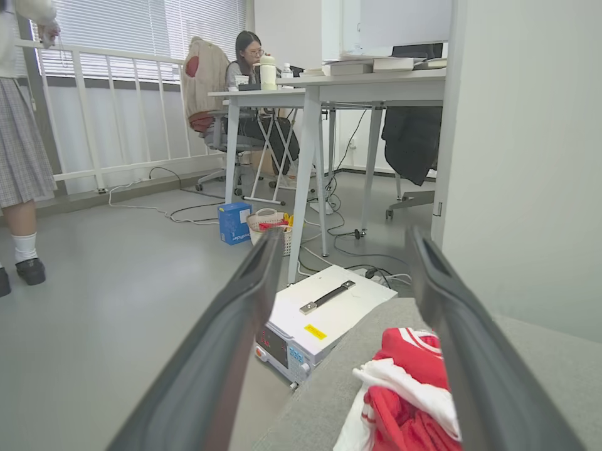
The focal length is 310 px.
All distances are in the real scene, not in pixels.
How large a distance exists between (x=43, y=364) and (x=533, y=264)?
4.464ft

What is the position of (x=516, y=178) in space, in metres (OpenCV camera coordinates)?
(0.424, -0.093, 0.558)

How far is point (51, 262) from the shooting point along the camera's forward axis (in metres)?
1.65

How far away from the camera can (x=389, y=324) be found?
0.45 metres

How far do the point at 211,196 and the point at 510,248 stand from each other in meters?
2.41

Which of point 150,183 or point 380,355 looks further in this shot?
point 150,183

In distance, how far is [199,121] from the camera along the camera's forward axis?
2.43 metres

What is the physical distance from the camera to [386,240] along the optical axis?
5.373 ft

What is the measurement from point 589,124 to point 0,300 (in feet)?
6.50

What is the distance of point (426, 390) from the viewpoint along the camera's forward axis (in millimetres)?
243

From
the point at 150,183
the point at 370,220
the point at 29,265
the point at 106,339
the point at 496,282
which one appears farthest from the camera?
the point at 150,183

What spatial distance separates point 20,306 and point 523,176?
175.1 centimetres

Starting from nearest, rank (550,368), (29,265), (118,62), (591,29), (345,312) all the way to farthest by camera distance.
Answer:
(550,368) < (591,29) < (345,312) < (29,265) < (118,62)

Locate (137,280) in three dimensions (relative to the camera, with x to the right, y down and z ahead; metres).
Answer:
(-0.716, 0.243, 1.420)

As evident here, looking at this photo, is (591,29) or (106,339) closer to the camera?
(591,29)

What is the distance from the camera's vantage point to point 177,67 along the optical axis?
269.7 centimetres

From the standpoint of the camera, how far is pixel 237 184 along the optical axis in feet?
9.01

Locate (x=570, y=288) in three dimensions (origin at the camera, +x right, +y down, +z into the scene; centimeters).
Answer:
(53.2, 12.6, 54.7)

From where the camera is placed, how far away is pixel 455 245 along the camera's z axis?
0.68m

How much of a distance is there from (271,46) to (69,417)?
3.33 m

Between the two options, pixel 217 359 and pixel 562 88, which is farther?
pixel 562 88

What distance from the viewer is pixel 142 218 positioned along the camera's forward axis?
2.24 metres

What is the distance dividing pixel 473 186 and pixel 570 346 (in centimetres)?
35.5
